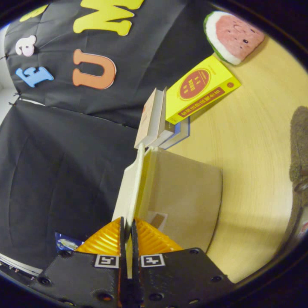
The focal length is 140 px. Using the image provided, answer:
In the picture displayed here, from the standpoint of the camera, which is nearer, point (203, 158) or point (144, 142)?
point (203, 158)

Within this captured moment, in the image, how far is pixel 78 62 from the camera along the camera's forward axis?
55.2 cm

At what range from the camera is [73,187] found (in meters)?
0.924

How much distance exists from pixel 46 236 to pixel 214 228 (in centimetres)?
129.3

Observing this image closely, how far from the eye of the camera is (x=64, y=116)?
969 mm

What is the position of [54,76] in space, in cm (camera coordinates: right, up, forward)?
(-69.3, 67.6, 64.6)

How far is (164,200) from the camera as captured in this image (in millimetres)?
177

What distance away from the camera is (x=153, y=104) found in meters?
0.523

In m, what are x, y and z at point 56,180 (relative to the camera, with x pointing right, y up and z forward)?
(-0.773, -0.245, 0.885)

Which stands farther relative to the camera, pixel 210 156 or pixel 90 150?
pixel 90 150

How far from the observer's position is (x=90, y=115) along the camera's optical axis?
104.0 centimetres

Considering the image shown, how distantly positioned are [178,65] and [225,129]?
19.33 inches

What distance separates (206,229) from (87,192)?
3.233 feet

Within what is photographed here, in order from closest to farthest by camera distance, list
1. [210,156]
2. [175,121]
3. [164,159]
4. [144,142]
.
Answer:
[164,159] → [210,156] → [175,121] → [144,142]

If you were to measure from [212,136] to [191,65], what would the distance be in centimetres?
47.4

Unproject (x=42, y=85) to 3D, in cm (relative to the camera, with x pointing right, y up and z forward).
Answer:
(-90.4, 68.8, 72.6)

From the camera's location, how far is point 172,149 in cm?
52.7

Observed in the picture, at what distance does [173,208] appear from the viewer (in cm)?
18.0

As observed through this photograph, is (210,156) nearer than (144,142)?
Yes

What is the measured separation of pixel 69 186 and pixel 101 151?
418 millimetres

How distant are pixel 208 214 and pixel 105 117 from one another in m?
1.070

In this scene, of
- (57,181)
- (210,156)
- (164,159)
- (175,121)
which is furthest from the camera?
(57,181)

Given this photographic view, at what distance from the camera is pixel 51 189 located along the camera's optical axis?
0.850 m
